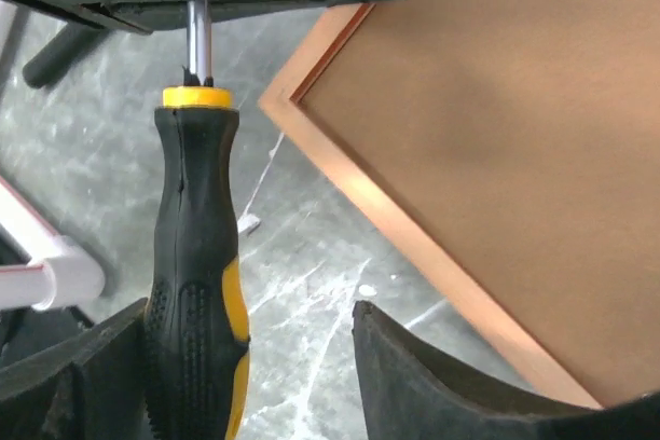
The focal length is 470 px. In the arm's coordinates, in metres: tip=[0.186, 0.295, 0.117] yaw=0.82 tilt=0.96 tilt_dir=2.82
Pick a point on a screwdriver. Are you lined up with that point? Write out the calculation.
Screwdriver: pixel (198, 275)
Spot straight below the gripper: (254, 310)
Gap right in the image ≈ 0.007 m (measured in the arm's xy plane; from this camera angle, the point appears left of the landing spot)
Gap up in the image ≈ 0.013 m
Image right, in the arm's axes = (cos(yaw), sin(yaw)) = (cos(0.82), sin(0.82)) = (0.682, 0.731)
Image up, in the arm's axes = (-sin(yaw), cos(yaw)) = (-0.731, 0.682)
Move = gap right × image right + gap up × image up = 0.007 × (0.682, 0.731) + 0.013 × (-0.731, 0.682) = (-0.005, 0.014) m
New position = tip + move = (0.186, 0.295) + (-0.005, 0.014) = (0.181, 0.309) m
Distance to move = √((-0.005)² + 0.014²) = 0.015 m
Lined up (within 0.02 m)? 0.015 < 0.02, so yes
